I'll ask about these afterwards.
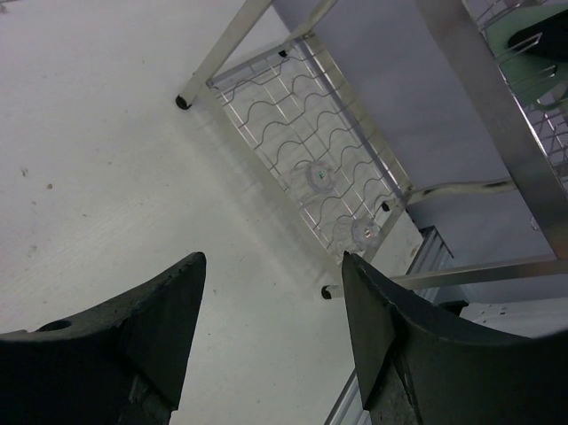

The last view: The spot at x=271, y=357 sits 0.496m from the camera.
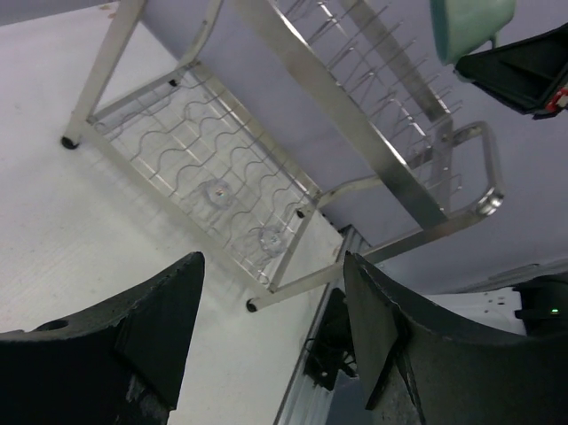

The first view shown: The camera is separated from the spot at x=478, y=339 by 0.060m.
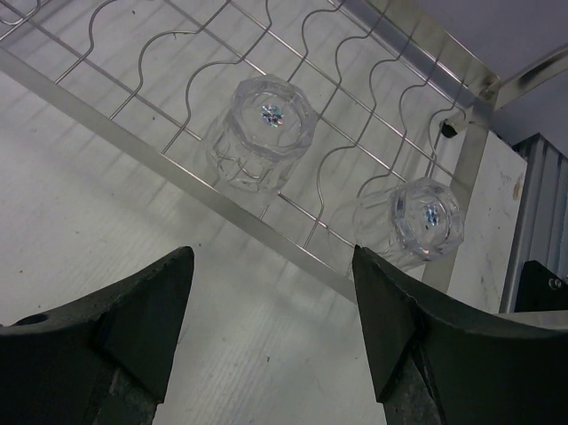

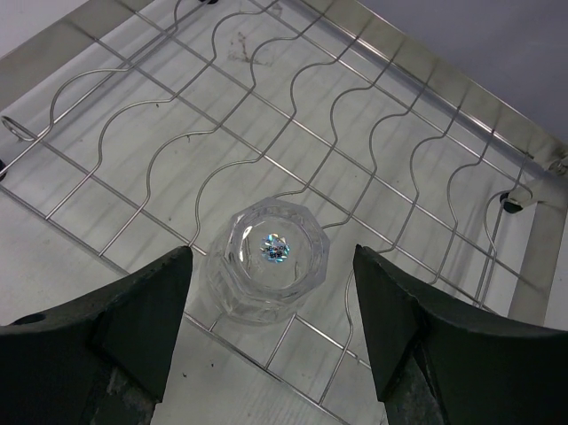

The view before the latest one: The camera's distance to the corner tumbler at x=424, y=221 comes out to 0.201m.
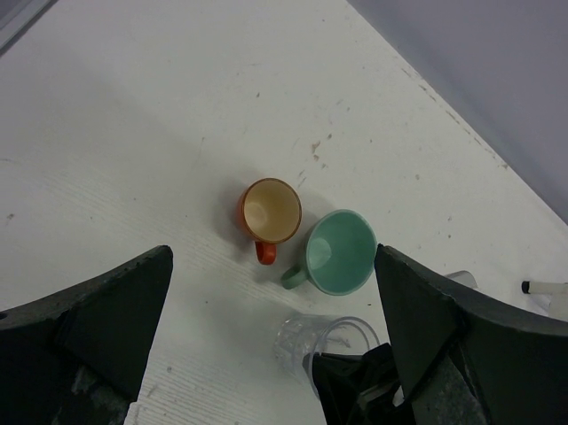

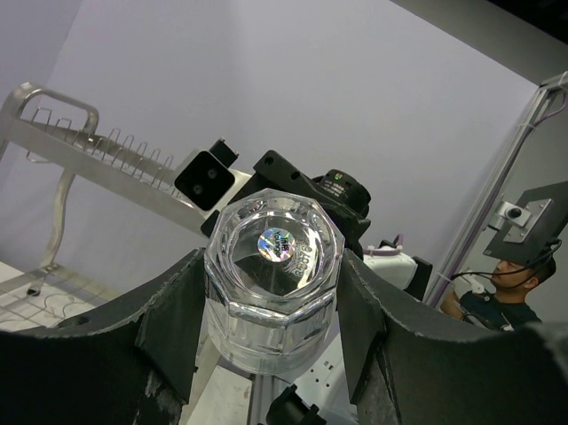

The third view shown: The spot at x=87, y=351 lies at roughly 0.072m from the camera.
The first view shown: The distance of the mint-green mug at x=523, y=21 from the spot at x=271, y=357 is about 0.479m.
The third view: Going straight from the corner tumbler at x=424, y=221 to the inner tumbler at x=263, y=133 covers 0.106m.
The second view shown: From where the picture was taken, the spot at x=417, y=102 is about 0.530m away.
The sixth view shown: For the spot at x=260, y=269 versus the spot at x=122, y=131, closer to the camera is the spot at x=260, y=269.
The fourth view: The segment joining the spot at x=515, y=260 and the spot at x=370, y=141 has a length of 0.183m.
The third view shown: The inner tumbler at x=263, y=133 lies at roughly 0.176m from the camera.
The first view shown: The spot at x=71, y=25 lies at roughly 0.438m from the camera.
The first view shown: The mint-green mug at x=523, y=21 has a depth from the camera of 0.289m.
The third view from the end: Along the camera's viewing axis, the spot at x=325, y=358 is 0.255m out.
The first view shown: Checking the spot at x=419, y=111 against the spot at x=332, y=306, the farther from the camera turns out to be the spot at x=419, y=111.
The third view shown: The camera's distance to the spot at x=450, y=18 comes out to 0.419m.
